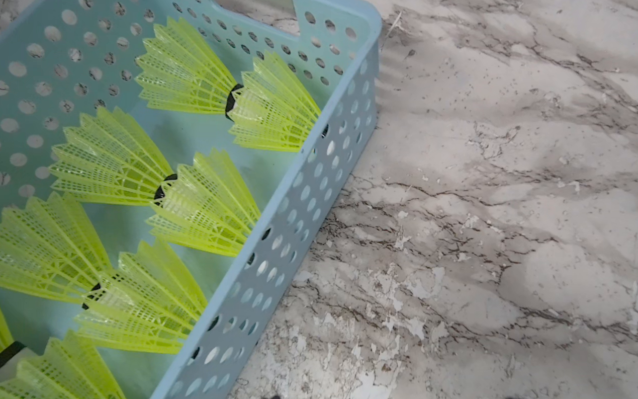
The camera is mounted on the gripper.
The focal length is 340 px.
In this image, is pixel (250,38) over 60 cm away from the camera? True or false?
False.
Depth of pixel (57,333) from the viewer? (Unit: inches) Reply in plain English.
The camera is separated from pixel (57,333) by 9.8 in.
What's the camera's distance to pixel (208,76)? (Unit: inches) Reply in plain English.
Pixel (208,76) appears at a camera distance of 10.5 in.
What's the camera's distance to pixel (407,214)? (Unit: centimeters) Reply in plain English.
The z-distance from the camera to pixel (407,214) is 23.2 cm.
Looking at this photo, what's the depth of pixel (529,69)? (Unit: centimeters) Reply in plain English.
The camera sees pixel (529,69) at a depth of 25.7 cm.
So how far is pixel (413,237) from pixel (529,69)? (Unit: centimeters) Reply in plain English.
Taking depth into account, pixel (413,237) and pixel (529,69) are 16.5 cm apart.
